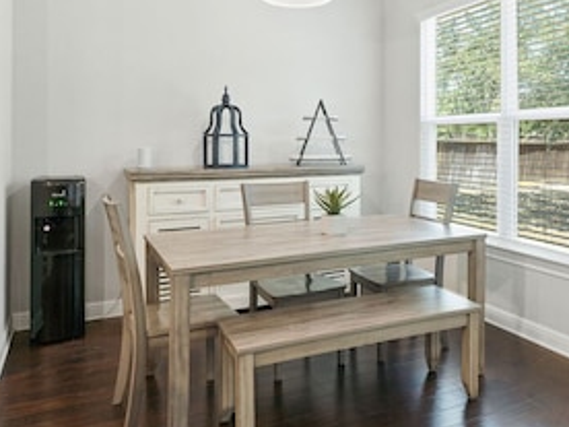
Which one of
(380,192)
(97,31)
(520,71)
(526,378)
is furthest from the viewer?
(380,192)

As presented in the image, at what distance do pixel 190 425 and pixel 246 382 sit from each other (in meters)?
0.52

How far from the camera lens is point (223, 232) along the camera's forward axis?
9.98 feet

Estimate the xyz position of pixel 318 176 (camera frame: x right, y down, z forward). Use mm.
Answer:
(291, -306, 4399)

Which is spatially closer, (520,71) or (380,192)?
(520,71)

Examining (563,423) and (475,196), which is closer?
(563,423)

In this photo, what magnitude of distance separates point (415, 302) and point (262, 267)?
0.83m

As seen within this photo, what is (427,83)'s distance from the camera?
4.43 m

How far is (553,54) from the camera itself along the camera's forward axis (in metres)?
3.19

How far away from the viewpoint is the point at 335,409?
108 inches

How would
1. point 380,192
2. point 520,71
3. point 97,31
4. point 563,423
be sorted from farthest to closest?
point 380,192
point 97,31
point 520,71
point 563,423

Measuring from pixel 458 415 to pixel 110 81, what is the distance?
321 centimetres

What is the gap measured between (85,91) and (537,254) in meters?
3.27

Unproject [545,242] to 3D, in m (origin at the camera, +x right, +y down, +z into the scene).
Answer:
(1.64, 0.18, 3.39)

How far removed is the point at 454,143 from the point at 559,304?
1.49 meters

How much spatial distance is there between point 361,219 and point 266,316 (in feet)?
3.24

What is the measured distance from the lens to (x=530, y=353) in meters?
3.24

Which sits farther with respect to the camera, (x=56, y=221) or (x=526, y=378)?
(x=56, y=221)

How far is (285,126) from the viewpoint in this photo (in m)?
4.73

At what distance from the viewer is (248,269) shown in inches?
95.1

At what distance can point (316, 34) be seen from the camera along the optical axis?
4717mm

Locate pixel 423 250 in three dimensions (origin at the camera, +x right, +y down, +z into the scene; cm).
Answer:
(70, 17, 274)

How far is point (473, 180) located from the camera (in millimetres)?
3998
